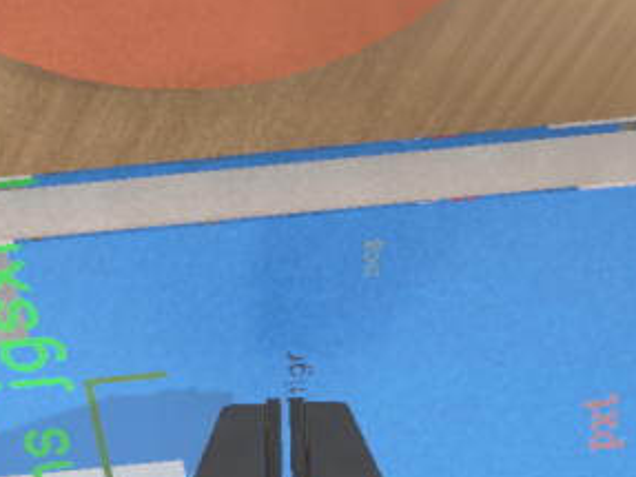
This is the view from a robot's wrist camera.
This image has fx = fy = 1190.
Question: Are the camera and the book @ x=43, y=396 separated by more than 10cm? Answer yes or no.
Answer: Yes

